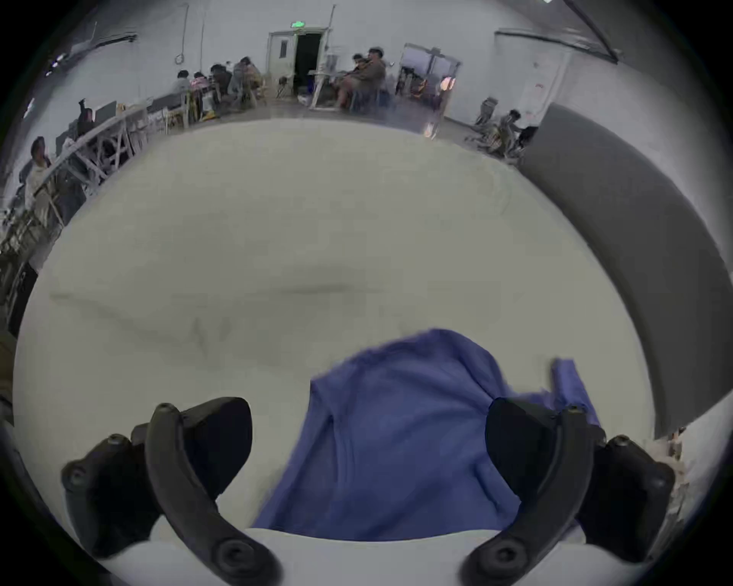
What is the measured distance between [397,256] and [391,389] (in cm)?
18.7

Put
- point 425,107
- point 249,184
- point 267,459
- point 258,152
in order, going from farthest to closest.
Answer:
point 425,107 → point 258,152 → point 249,184 → point 267,459

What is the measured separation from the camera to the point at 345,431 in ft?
0.495

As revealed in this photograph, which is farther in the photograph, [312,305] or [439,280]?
[439,280]

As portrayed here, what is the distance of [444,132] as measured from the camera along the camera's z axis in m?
3.517

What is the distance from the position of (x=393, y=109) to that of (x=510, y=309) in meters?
6.059

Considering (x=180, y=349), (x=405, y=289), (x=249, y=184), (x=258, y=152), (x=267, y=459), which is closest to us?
(x=267, y=459)

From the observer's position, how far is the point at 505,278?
0.315 m

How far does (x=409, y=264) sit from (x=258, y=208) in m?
0.257

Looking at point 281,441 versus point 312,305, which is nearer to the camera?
point 281,441

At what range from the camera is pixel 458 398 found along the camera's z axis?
0.163 metres

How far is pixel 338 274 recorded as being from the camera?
260mm

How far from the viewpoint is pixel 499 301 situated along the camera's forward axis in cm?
28.3

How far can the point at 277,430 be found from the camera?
15.5 centimetres

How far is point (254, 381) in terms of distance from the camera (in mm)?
174

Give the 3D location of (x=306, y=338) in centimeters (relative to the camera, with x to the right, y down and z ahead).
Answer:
(-6.0, 4.4, 20.8)

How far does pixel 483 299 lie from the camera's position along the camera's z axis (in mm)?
279

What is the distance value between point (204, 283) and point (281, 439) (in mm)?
198

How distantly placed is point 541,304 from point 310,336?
370mm

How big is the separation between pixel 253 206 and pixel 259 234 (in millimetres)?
78

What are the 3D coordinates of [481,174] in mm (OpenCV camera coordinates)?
(401, -420, 623)

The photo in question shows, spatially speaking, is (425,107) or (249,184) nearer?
(249,184)

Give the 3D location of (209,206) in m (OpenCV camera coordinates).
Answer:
(-0.278, -0.154, 0.299)
